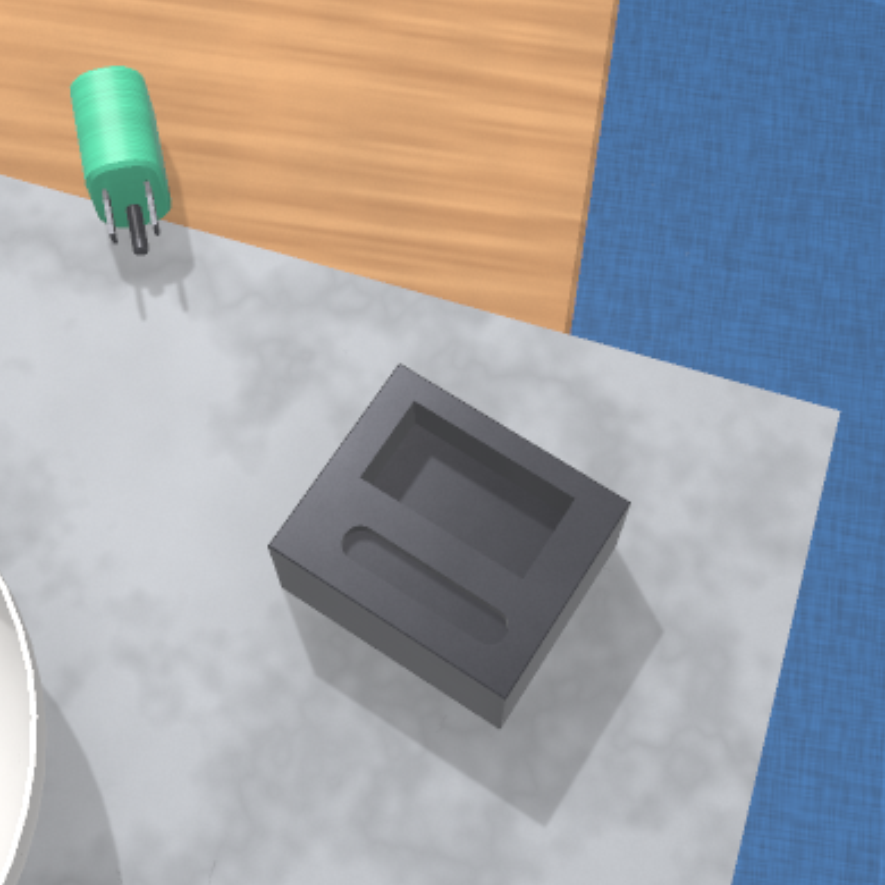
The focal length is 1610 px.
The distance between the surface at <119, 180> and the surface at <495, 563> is 16 cm.
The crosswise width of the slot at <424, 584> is 1 cm.
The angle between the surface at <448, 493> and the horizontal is 0 deg.
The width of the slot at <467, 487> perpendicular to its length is 3 cm.
